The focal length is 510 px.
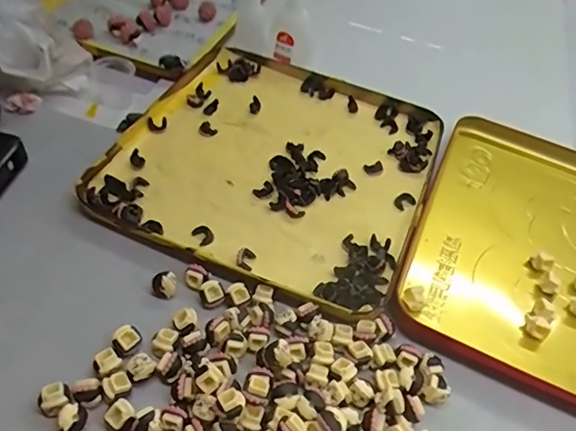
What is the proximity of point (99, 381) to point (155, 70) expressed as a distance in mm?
299

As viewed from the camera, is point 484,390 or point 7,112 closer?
point 484,390

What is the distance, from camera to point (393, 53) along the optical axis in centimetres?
57.6

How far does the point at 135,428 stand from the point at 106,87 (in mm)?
306

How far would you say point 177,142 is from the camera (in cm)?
43.8

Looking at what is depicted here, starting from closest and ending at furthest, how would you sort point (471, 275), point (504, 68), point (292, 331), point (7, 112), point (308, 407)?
point (308, 407) < point (292, 331) < point (471, 275) < point (7, 112) < point (504, 68)

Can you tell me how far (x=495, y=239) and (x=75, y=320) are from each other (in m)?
0.315

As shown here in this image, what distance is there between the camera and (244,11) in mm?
529

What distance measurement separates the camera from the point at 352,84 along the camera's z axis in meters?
0.500

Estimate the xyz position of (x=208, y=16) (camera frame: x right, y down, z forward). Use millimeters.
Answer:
(-89, -222, 573)

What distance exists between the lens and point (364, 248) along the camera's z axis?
14.82 inches

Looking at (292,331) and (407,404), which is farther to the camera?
(292,331)

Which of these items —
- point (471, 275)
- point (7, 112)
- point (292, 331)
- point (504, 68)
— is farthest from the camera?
point (504, 68)

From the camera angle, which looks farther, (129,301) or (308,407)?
(129,301)

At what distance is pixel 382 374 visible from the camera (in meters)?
0.311

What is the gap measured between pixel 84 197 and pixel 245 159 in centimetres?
13.0

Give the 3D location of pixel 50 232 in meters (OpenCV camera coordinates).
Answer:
(-0.166, 0.012, 0.358)

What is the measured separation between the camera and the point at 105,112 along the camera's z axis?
472 mm

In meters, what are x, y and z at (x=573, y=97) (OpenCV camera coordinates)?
(0.315, -0.130, 0.564)

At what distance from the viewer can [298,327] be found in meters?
0.329

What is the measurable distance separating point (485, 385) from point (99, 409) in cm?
23.8

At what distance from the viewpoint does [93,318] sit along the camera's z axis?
12.92 inches

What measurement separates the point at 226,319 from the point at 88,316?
0.090m
